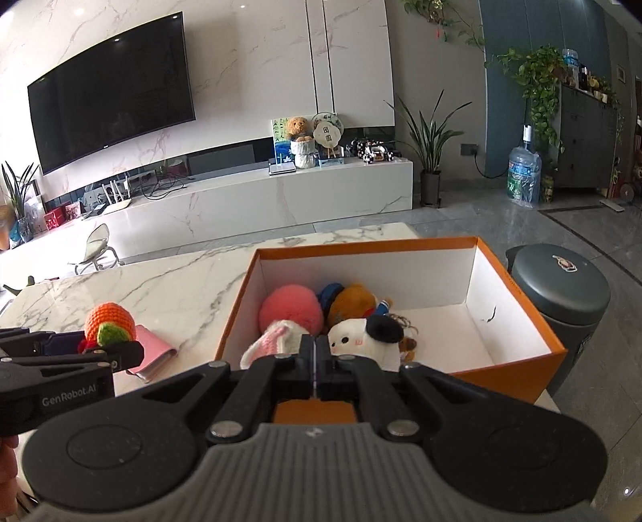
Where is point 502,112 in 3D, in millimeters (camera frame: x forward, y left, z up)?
(1715, -1413, 1190)

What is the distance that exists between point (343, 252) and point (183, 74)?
5.127 feet

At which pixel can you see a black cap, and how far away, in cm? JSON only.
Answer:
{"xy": [547, 278], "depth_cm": 44.0}

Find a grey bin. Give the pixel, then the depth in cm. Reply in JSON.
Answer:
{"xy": [562, 297], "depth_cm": 39.9}

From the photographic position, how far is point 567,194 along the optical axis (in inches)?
75.43

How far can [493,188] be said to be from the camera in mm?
2020

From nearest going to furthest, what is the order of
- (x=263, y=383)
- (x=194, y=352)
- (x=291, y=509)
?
(x=291, y=509), (x=263, y=383), (x=194, y=352)

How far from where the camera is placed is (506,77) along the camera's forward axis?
1.555 meters

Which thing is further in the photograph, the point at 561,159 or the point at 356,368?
the point at 561,159

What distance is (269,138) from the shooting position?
5.552 feet

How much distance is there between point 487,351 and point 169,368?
16.52 inches

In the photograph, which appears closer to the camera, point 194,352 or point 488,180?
point 194,352

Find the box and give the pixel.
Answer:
[518,361]

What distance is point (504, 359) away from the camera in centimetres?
28.5

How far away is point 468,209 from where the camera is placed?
5.657 feet

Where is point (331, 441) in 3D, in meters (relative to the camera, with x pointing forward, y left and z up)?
(0.053, -0.003, -0.034)

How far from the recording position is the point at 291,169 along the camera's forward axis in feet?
5.312

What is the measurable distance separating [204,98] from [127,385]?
165.5 centimetres

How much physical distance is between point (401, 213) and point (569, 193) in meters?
1.839

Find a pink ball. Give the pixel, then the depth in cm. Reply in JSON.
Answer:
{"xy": [291, 311], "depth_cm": 33.6}

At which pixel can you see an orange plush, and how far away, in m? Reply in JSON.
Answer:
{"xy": [353, 303], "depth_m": 0.351}

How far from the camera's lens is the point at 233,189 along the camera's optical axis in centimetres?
153.5
